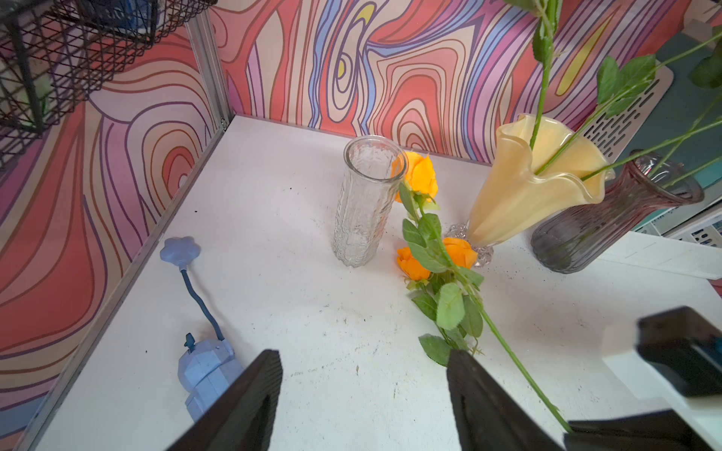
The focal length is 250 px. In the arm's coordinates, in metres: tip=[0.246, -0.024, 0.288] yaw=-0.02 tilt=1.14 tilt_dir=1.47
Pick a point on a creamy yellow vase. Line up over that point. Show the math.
Creamy yellow vase: at (517, 198)
Where the gripper would land: (322, 412)
Error right in the image ≈ 0.223 m
Error up in the image ≈ 0.205 m
Image right, in the arm's axes = (cos(yaw), sin(yaw)) = (cos(-0.02), sin(-0.02)) = (1.000, -0.020)
Image up, in the arm's axes = (-sin(yaw), cos(yaw)) = (0.020, 1.000)
Move = error right * image right + error up * image up = 0.223 * (1.000, -0.020) + 0.205 * (0.020, 1.000) = (0.227, 0.201) m
Goal = tip + move = (0.246, -0.024) + (0.227, 0.201) = (0.473, 0.177) m
Distance to move = sqrt(0.227^2 + 0.201^2) = 0.303 m
Lined up before the move (within 0.02 m)? 0.303 >= 0.02, so no
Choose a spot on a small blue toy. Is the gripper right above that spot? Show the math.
Small blue toy: at (209, 367)
Where the gripper would land: (322, 412)
Error right in the image ≈ -0.128 m
Error up in the image ≈ 0.034 m
Image right, in the arm's axes = (cos(yaw), sin(yaw)) = (cos(-0.02), sin(-0.02)) = (1.000, -0.020)
Image up, in the arm's axes = (-sin(yaw), cos(yaw)) = (0.020, 1.000)
Move = error right * image right + error up * image up = -0.128 * (1.000, -0.020) + 0.034 * (0.020, 1.000) = (-0.127, 0.037) m
Goal = tip + move = (0.246, -0.024) + (-0.127, 0.037) = (0.119, 0.013) m
Distance to move = sqrt((-0.127)^2 + 0.037^2) = 0.132 m
Lined up (within 0.02 m)? 0.132 >= 0.02, so no
